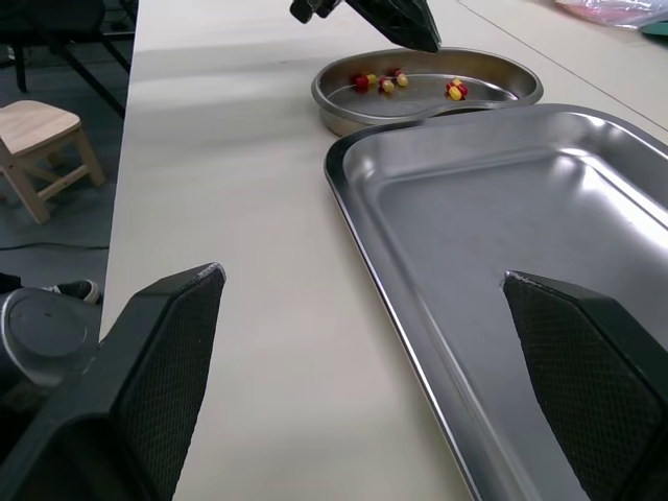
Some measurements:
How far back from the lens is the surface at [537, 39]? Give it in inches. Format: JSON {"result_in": 17.5}
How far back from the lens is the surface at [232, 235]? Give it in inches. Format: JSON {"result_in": 8.6}
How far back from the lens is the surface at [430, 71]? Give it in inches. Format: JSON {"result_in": 13.9}
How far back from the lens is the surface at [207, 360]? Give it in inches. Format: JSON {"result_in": 3.4}
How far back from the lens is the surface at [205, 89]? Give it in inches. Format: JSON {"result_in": 13.5}
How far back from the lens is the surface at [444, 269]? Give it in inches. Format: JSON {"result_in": 7.8}
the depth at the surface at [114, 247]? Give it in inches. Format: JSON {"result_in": 8.4}
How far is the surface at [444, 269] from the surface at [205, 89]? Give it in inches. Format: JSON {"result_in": 10.3}
